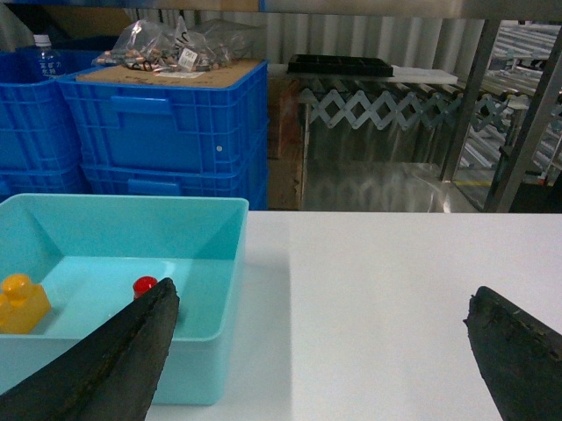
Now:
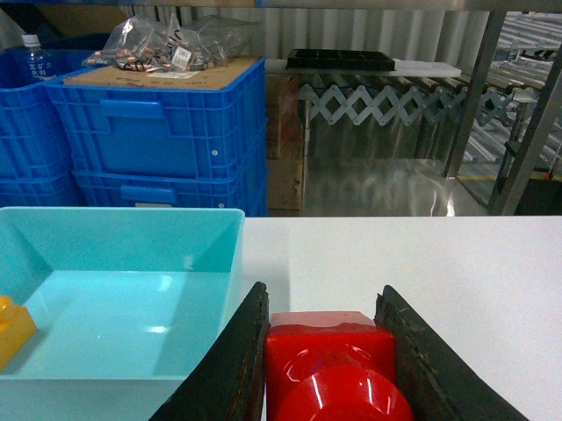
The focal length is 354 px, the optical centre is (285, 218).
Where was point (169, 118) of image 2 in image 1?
[177, 115]
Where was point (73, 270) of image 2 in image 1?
[83, 256]
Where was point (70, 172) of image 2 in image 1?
[79, 165]
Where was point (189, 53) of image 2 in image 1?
[195, 55]
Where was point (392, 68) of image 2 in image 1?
[391, 74]
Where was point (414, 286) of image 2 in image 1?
[407, 275]
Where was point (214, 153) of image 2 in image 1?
[219, 148]
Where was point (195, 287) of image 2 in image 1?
[199, 273]
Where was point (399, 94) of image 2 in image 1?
[396, 99]
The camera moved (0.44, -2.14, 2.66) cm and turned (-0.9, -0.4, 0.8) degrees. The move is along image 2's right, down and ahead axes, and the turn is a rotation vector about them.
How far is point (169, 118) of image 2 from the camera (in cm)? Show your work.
Same point in image 1: (177, 115)
Lens distortion: small
Without the rotation = (177, 115) rotated by (0.9, 0.4, -0.8) degrees = (178, 111)
Parallax in x = 178 - 169 = 9 px, too small to triangulate
Estimated depth ≈ 58.4 cm
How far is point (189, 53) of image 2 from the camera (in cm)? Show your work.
Same point in image 1: (195, 55)
Lens distortion: small
Without the rotation = (195, 55) rotated by (0.9, 0.4, -0.8) degrees = (195, 50)
Parallax in x = 195 - 189 = 6 px, too small to triangulate
Estimated depth ≈ 74.5 cm
